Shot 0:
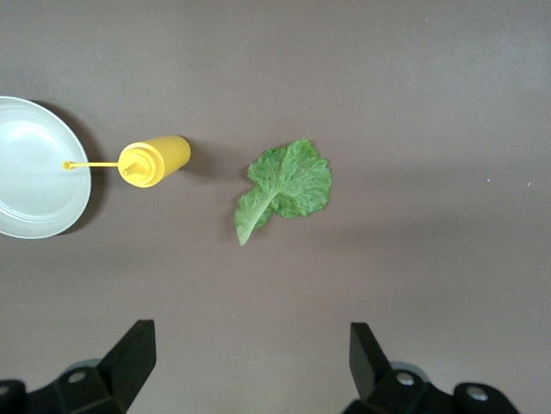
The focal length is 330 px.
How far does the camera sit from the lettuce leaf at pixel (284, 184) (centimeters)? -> 47.9 centimetres
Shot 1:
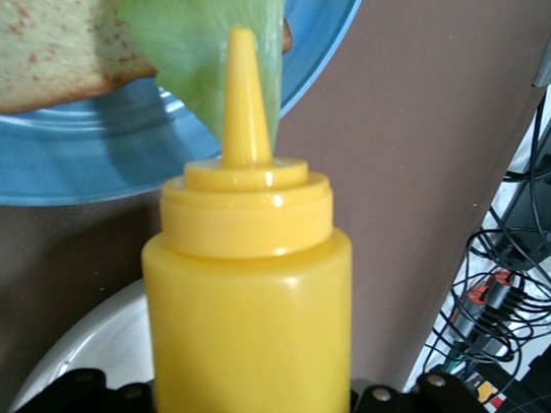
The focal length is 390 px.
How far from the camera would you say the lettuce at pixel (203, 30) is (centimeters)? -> 10.2 centimetres
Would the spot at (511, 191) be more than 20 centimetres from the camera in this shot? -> yes
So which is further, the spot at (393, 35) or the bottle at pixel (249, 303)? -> the spot at (393, 35)
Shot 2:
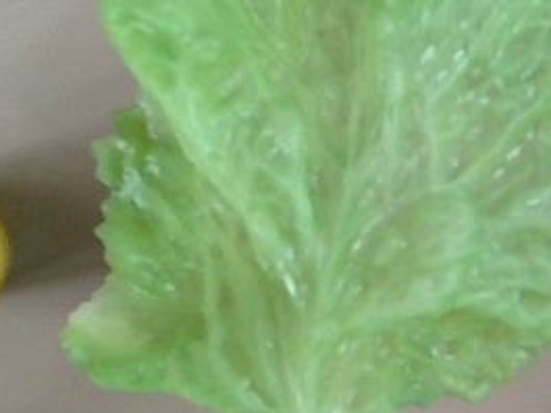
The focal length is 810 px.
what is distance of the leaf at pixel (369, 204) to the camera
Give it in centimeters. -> 12.6 centimetres
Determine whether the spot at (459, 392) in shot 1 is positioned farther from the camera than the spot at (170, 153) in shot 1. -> no
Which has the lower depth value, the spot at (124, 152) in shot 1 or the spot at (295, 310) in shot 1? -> the spot at (295, 310) in shot 1
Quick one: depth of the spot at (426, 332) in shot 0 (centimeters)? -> 57.3 centimetres
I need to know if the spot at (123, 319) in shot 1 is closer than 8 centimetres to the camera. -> no
